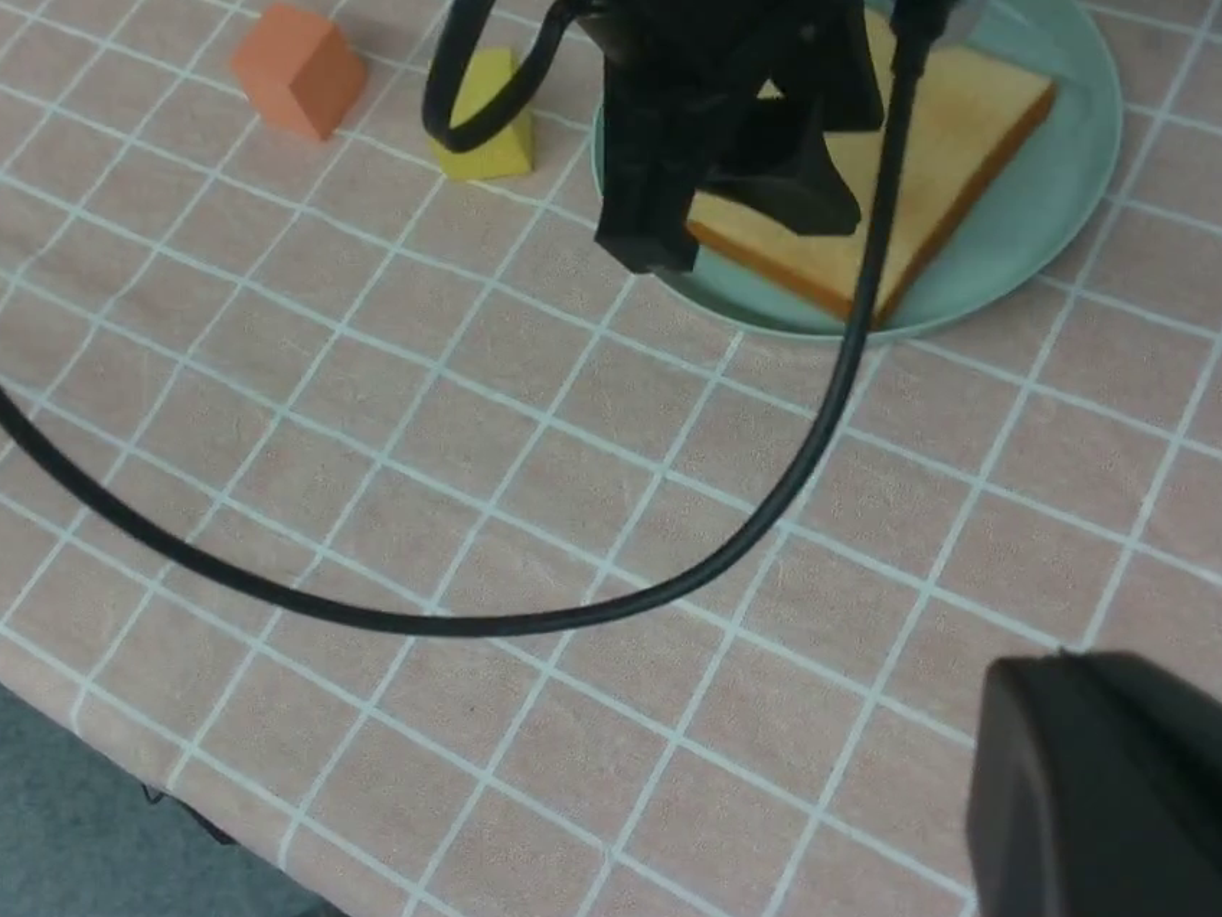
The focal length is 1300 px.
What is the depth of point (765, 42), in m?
0.333
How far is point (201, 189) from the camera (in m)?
0.554
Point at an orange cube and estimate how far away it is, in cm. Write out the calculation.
Location: (299, 71)
Opposite edges: (246, 35), (350, 108)
Apparent size = √((350 - 246)² + (108 - 35)²) = 127 px
True size ≈ 5.0 cm
Distance from the camera = focal length × true size / apparent size = 1300 × 5.0 / 127 = 51.2 cm
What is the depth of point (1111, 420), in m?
0.425
